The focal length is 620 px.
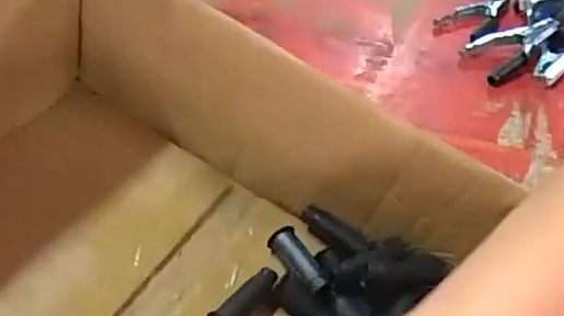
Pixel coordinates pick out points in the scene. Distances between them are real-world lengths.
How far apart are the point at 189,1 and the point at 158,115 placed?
12.5cm

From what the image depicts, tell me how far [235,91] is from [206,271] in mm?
143

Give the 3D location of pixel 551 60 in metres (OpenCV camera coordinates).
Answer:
(0.357, -0.129, 0.821)

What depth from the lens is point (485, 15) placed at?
94.0 centimetres

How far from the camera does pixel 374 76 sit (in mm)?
838

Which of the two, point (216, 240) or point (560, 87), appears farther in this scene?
point (560, 87)

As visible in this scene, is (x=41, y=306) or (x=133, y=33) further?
(x=133, y=33)

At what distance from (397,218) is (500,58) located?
1.578 ft

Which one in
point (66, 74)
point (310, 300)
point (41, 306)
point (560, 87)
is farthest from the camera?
point (560, 87)

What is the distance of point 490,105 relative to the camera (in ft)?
2.562

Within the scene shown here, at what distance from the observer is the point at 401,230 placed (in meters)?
0.488

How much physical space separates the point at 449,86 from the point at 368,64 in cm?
12.1

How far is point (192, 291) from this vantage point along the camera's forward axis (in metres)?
0.476

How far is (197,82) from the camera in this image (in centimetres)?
49.4

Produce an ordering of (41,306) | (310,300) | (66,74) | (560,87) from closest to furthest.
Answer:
(41,306) < (310,300) < (66,74) < (560,87)

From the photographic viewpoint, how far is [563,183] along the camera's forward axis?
31.2 centimetres

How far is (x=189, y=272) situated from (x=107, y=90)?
0.186 m

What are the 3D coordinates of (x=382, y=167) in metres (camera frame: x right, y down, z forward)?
(0.073, 0.007, 0.455)

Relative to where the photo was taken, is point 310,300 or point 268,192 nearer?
point 310,300

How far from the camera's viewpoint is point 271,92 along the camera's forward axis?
18.30 inches

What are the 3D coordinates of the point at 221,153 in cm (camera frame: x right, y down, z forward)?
(-5.2, -0.4, 53.3)

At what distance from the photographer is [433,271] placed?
479 mm

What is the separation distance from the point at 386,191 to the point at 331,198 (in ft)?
0.180
